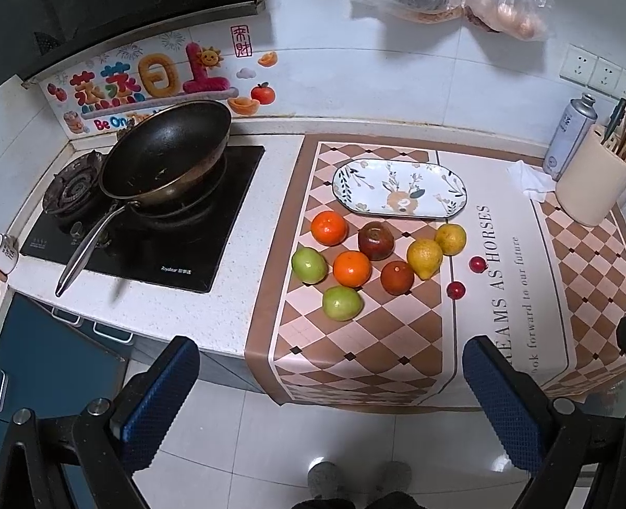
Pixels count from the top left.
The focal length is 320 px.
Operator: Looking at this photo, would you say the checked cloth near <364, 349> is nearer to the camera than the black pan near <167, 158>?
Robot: yes
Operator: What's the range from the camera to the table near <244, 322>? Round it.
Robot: ~0.51 m
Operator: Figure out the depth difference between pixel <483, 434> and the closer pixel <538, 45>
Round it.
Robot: ~0.52 m
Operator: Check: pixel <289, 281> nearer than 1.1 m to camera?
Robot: yes
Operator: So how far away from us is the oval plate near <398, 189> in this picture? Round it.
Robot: ~0.64 m
